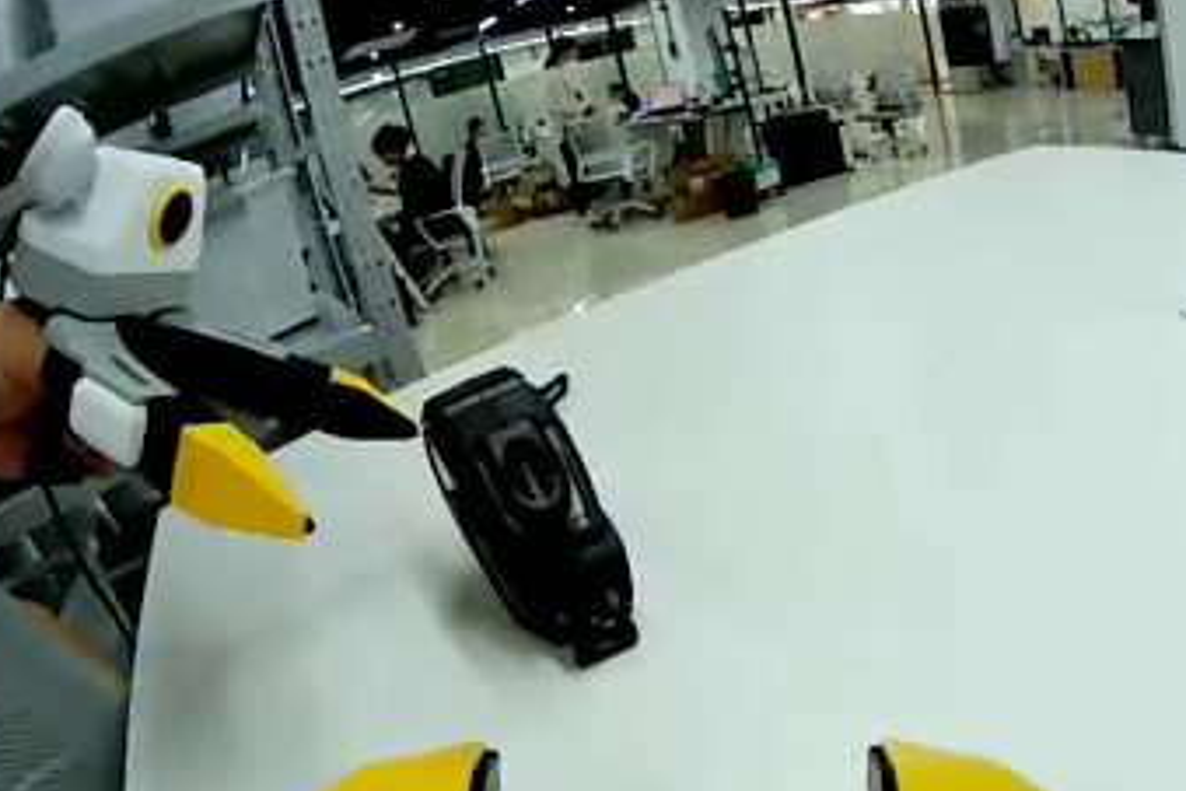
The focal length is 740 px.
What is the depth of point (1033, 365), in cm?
36.0
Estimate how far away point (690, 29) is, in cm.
510.9
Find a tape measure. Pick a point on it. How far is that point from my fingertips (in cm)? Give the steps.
Where the fingertips would meet: pixel (708, 742), depth ~ 12.5 cm
Tape measure: pixel (530, 509), depth ~ 23.4 cm
Ahead = object depth - fingertip depth = 23.4 - 12.5 = 10.9 cm
Right of the fingertips ~ -5.4 cm
Down from the fingertips ~ -2.8 cm
Distance = sqrt(ahead**2 + right**2 + down**2) = sqrt(10.9**2 + (-5.4)**2 + (-2.8)**2) = 12.5 cm
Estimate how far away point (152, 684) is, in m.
0.262
